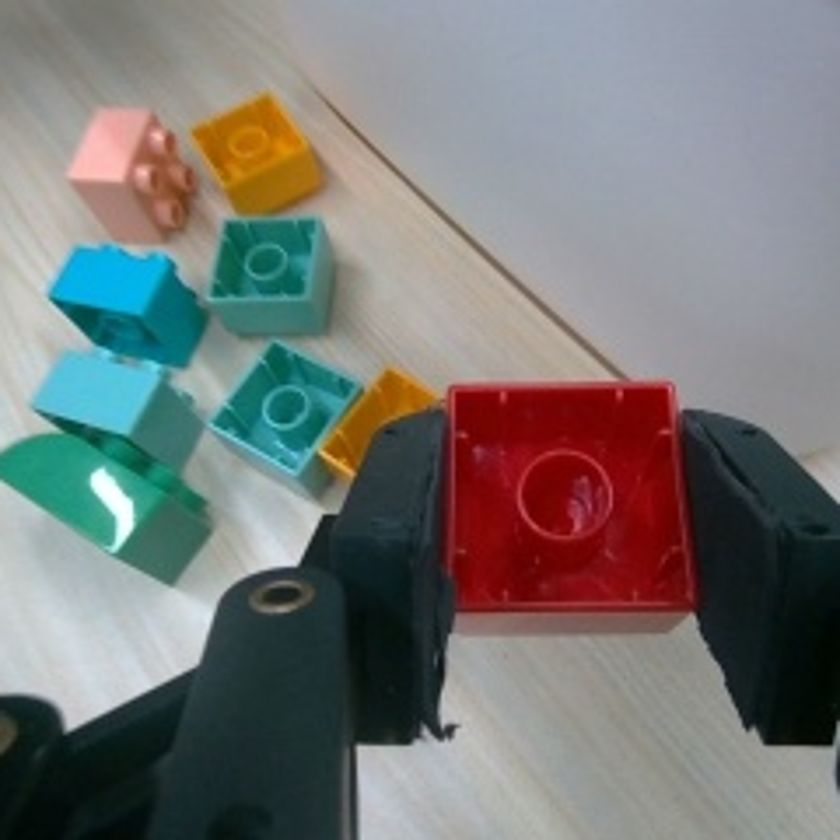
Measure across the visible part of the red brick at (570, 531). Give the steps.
Actual size ≈ 2.8 cm
Edges: (570, 386), (570, 614)
Apparent size = 614 − 386 = 228 px
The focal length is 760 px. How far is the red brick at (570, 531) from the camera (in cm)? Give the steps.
Depth = focal length × actual size ÷ apparent size = 760 × 2.8 ÷ 228 = 9.3 cm
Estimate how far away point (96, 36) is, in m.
0.31
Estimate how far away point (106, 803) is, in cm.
6.1
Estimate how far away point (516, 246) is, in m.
0.22
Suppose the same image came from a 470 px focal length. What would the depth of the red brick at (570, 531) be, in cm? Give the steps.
Depth = focal length × actual size ÷ apparent size = 470 × 2.8 ÷ 228 = 5.8 cm
